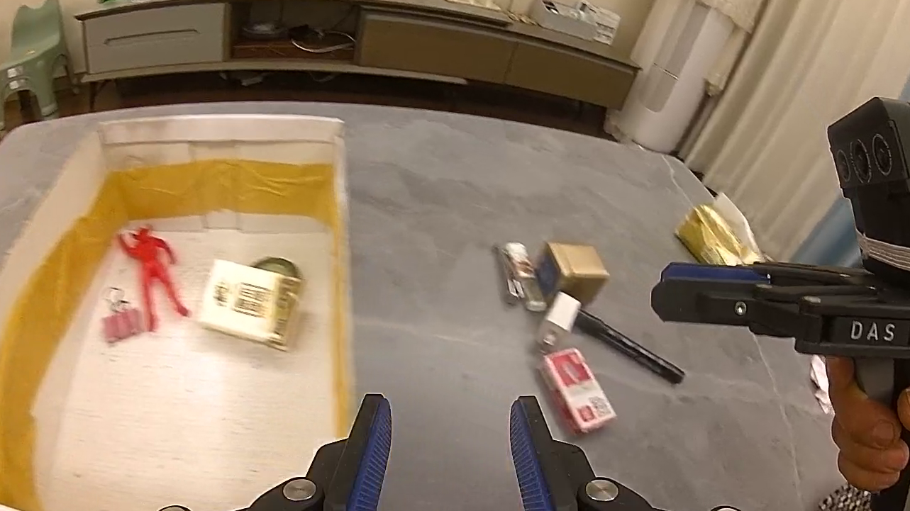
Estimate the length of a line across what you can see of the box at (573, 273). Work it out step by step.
Physical size: about 6.8 cm
Edges: (536, 269), (608, 278)
Apparent size = sqrt((608 - 536)^2 + (278 - 269)^2) = 73 px
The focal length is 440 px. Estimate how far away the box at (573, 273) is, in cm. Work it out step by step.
Distance = focal length * physical size / apparent size = 440 * 6.8 / 73 = 41.0 cm
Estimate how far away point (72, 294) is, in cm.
26.3
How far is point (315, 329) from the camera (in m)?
0.327
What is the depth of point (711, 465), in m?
0.318
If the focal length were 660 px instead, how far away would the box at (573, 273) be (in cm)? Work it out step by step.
Distance = focal length * physical size / apparent size = 660 * 6.8 / 73 = 61.5 cm
